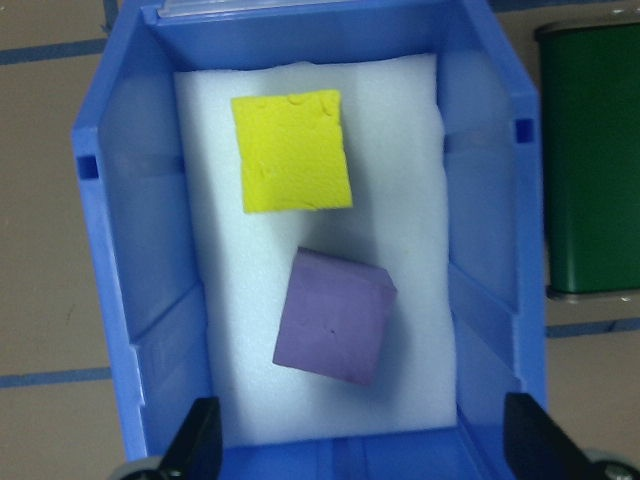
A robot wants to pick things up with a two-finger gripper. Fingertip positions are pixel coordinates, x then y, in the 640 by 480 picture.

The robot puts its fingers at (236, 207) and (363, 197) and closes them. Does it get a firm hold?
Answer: Yes

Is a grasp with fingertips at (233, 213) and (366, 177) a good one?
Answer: Yes

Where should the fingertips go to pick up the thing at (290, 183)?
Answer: [[229, 162], [360, 148]]

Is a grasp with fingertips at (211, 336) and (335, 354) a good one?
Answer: No

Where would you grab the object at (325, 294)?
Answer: [[268, 295], [393, 326]]

